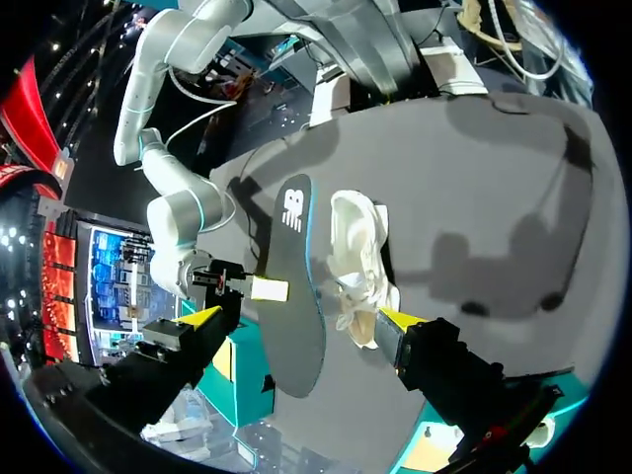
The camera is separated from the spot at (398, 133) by 40.8 cm.
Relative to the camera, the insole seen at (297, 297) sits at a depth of 20.8 cm.
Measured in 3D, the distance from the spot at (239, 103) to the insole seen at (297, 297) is 367.9 cm.
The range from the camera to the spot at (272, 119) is 211.0 cm.
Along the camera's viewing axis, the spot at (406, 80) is 58.9 cm out.
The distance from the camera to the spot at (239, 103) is 284.8 cm.
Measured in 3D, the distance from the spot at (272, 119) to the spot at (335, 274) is 233.8 cm.
